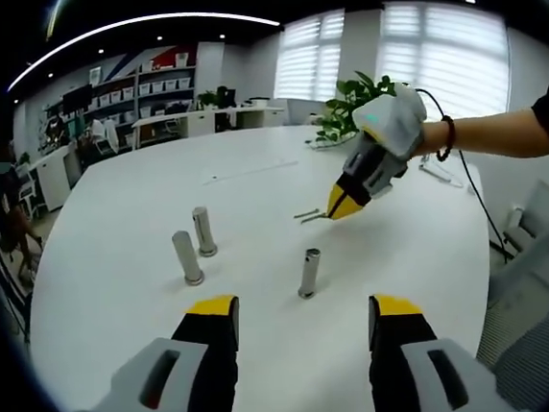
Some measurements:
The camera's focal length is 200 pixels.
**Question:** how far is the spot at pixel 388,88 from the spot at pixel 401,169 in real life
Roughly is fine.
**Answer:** 28 in

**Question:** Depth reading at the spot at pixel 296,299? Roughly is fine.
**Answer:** 8 in

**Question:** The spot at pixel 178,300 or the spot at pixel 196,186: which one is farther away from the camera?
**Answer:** the spot at pixel 196,186

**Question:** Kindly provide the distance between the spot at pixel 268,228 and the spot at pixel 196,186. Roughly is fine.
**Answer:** 9 in

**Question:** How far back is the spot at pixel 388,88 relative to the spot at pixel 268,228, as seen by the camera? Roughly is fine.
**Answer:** 13 in

